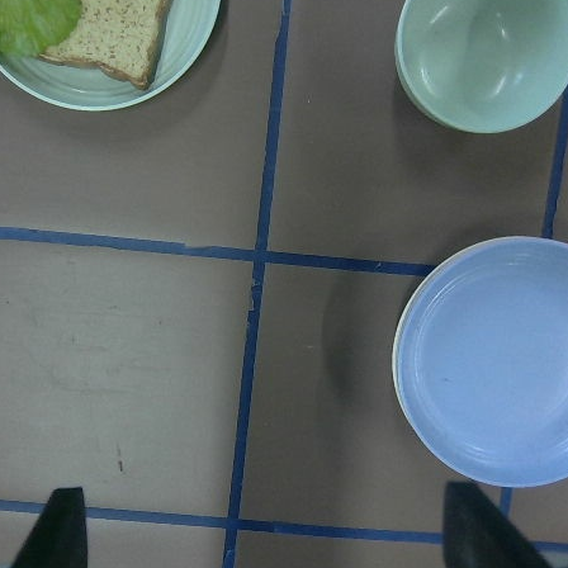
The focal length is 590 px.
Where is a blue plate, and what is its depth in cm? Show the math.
Location: (506, 354)
Edges: (505, 238), (505, 484)
Apparent size = 484 - 238 = 246 px
Actual size ≈ 20.2 cm
Depth = focal length × actual size / apparent size = 590 × 20.2 / 246 = 48.4 cm
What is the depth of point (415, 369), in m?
0.500
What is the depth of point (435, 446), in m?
0.490
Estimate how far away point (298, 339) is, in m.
0.508
